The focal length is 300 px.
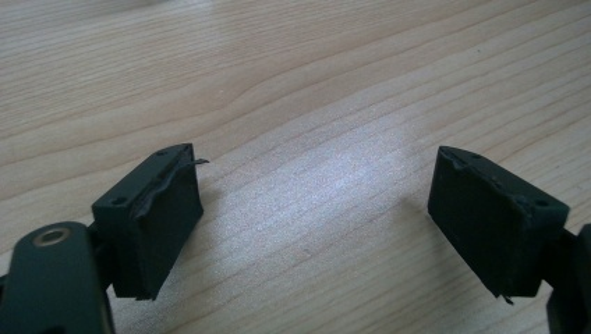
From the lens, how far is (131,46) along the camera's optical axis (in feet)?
0.438

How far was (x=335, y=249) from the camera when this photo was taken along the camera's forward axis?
10.2 centimetres

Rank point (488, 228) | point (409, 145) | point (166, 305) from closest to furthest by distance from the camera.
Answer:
point (488, 228)
point (166, 305)
point (409, 145)

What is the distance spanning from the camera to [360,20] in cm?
14.9

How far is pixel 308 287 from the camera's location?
0.097 m

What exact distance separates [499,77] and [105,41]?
180 millimetres

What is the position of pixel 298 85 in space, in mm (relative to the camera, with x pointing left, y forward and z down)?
(-1, 130, -35)

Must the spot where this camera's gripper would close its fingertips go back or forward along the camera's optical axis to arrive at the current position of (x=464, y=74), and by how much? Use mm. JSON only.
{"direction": "forward", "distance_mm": 27}

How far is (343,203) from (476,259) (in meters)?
0.045

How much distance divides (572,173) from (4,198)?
0.210 m

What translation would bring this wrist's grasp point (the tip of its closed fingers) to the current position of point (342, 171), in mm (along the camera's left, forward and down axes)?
(-8, 3, 0)

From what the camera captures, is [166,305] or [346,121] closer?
[166,305]

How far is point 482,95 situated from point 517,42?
0.044 m

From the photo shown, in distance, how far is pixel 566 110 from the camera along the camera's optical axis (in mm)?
133

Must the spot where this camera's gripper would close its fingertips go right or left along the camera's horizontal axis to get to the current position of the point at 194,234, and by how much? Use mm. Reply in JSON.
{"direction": "left", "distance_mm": 44}

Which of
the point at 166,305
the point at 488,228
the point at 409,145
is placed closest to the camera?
the point at 488,228

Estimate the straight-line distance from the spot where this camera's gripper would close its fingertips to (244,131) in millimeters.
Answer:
35

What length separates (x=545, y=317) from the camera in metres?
0.096

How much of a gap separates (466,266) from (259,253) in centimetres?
7.0

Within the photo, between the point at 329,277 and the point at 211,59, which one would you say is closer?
the point at 329,277

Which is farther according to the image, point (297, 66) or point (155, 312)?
point (297, 66)

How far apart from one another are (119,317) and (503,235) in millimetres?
106

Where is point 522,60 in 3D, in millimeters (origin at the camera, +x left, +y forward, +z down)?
(-109, 144, -52)

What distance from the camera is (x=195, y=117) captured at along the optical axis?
12.0 centimetres

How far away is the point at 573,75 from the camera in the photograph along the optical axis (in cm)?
14.2

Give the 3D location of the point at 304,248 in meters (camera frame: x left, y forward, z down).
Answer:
(-0.003, 0.102, 0.027)

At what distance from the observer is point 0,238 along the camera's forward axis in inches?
3.81
